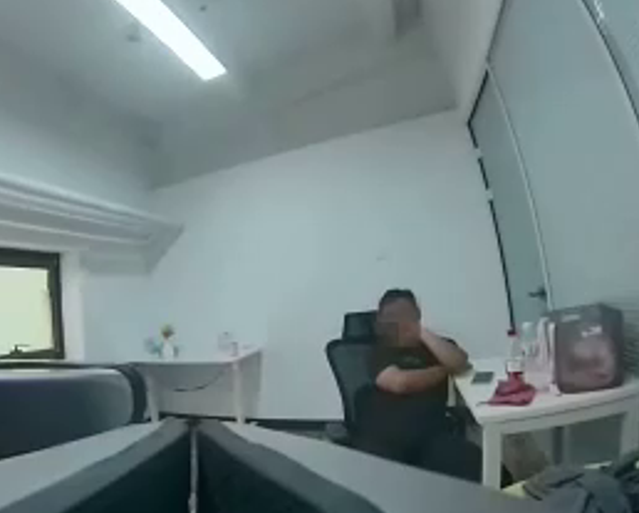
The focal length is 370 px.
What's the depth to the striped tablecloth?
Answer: I can't see the striped tablecloth here.
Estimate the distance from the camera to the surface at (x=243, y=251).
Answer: 3.39 m
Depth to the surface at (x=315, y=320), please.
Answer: 3.20 m
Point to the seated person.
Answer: (x=412, y=370)
